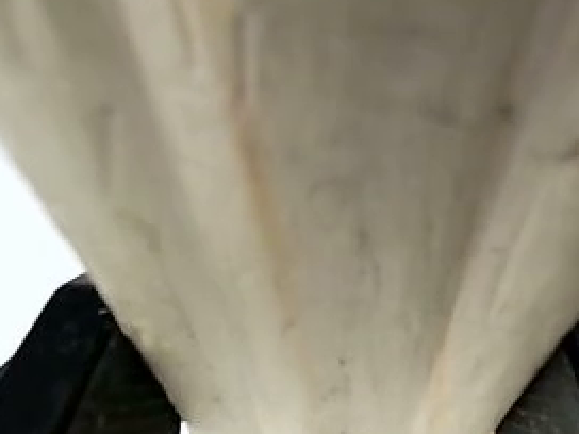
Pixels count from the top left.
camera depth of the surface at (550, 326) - 0.059 m
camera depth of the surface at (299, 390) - 0.066 m
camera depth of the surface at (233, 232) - 0.052 m
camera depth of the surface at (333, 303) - 0.056 m
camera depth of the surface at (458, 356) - 0.062 m
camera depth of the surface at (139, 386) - 0.075 m
